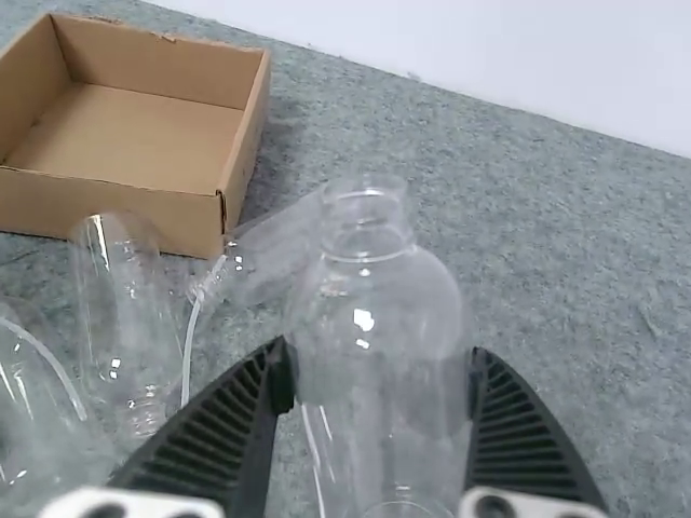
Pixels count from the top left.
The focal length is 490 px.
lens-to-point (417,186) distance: 35 centimetres
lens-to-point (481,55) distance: 43 centimetres
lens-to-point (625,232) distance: 36 centimetres
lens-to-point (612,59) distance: 41 centimetres
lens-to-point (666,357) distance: 29 centimetres
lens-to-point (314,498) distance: 21 centimetres
